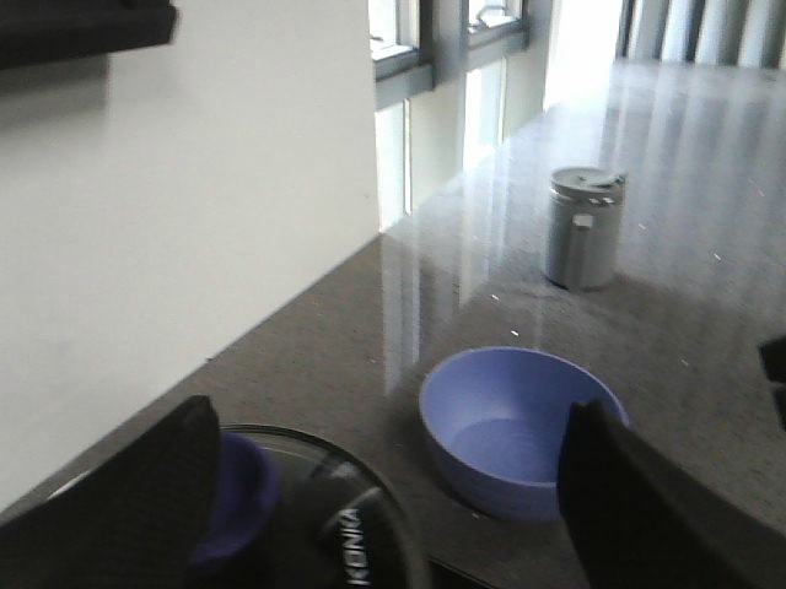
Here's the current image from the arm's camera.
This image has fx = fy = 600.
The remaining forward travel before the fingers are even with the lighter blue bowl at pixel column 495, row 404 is 33.8cm.
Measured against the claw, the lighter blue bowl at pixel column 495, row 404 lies right.
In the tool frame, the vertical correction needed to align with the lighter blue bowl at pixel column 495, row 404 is 21.2cm down.
